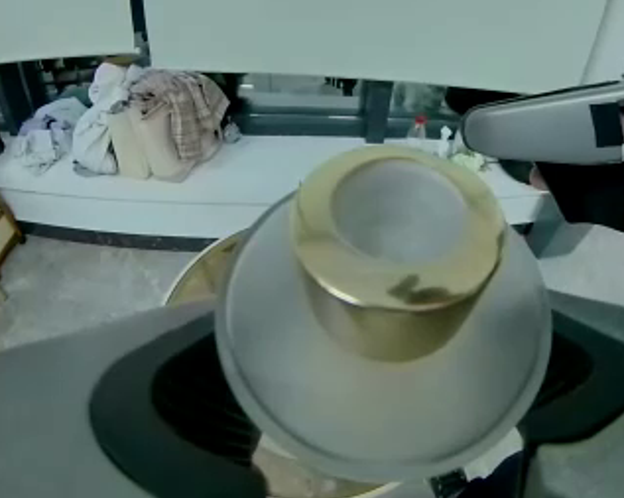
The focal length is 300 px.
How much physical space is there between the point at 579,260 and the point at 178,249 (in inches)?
72.74

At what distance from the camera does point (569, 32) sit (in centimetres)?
64.9

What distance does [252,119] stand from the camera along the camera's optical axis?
1.151 metres

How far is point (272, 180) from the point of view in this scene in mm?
1013

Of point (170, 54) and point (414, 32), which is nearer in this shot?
point (414, 32)

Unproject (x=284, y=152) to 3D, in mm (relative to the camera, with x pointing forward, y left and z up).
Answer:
(1098, 113, 355)

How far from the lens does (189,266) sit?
2.312 ft

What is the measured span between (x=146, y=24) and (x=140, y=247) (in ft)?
2.925

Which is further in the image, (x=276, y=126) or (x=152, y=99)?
(x=276, y=126)

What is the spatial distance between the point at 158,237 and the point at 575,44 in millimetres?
1899

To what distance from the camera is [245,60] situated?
85.0cm

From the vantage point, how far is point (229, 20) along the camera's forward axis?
751mm

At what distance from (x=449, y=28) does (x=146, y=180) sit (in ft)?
3.821

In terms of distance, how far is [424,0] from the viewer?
65.5cm

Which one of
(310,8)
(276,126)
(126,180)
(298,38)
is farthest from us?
(276,126)

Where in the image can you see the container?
(386,288)

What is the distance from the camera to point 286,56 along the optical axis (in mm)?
835

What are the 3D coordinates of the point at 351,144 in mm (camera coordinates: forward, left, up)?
(1129, -149, 409)
